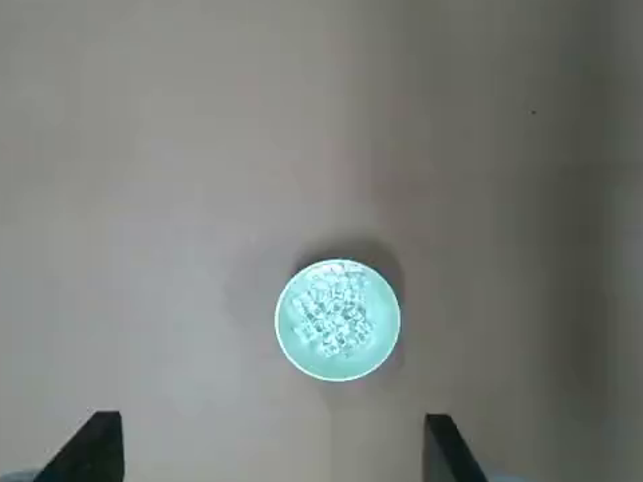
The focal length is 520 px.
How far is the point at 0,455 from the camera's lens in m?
0.617

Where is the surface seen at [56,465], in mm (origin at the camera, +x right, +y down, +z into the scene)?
(-57, 49, 109)

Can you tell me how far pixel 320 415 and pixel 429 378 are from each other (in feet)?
0.450

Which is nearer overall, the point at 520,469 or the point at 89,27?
the point at 89,27

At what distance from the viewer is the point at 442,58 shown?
0.586 m

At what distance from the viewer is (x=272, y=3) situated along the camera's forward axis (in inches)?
22.68

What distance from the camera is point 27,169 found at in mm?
586

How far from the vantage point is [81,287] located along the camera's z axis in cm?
60.0

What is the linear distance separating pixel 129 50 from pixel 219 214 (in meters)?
0.209

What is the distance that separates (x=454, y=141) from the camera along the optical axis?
1.950 feet

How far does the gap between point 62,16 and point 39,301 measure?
1.073ft

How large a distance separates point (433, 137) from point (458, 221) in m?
0.100

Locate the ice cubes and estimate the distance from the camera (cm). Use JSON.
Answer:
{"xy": [332, 308], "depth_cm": 59.3}

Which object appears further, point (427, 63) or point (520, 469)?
point (520, 469)

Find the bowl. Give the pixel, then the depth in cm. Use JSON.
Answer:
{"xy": [338, 343], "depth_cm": 59.7}

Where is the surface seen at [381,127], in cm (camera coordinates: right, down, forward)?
(6.7, -12.7, 59.1)

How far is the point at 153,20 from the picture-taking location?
22.61 inches

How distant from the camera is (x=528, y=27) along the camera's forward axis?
58.5 cm
